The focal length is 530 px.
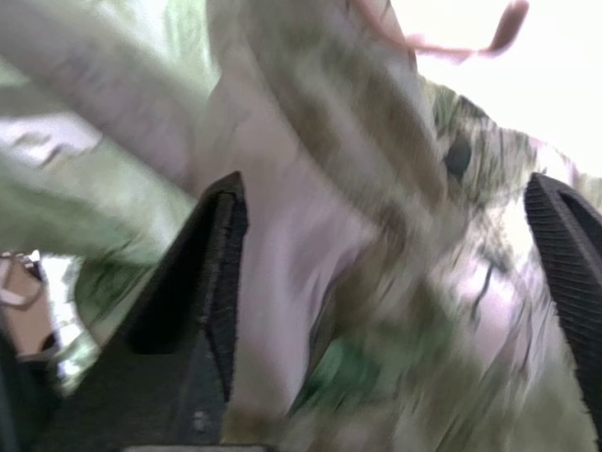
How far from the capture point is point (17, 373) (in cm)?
47.2

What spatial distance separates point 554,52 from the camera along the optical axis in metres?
0.286

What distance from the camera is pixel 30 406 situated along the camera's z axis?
0.458 metres

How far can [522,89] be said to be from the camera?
0.288 metres

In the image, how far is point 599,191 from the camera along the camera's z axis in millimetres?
250

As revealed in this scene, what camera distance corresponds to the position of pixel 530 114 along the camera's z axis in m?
0.280

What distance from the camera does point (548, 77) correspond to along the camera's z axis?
28.3 cm

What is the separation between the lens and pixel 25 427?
438 millimetres

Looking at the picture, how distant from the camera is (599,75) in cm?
26.9
